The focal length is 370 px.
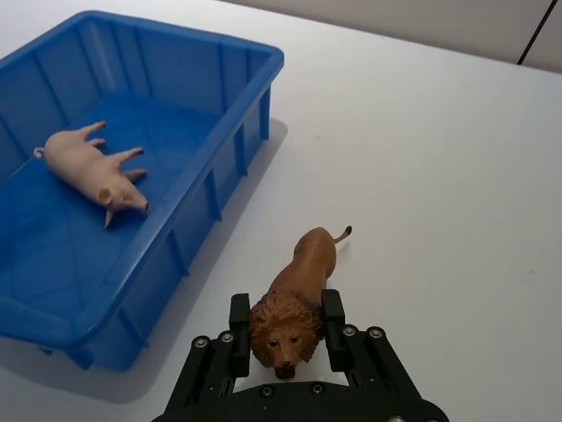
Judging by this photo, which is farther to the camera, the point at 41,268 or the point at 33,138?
the point at 33,138

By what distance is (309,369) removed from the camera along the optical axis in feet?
0.653

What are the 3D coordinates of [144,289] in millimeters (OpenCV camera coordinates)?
(-67, 39, 181)

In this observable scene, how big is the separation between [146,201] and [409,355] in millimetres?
187

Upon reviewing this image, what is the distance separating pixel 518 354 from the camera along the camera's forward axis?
0.210 m

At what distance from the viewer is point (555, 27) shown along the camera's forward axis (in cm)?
39.2

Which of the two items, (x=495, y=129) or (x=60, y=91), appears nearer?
(x=60, y=91)

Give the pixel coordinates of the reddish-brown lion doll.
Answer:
(310, 256)

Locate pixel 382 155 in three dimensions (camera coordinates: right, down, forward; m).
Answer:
(0.085, -0.047, 0.313)

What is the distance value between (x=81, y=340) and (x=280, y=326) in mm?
77

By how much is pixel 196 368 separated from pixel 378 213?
18.1cm

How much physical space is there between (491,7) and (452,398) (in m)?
0.402

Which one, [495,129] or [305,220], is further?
[495,129]

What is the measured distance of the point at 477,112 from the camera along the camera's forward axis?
1.176 ft

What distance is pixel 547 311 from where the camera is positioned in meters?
0.228

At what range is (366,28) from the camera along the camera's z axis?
46.4 cm

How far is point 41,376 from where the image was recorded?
0.190 meters

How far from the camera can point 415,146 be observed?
1.055 feet
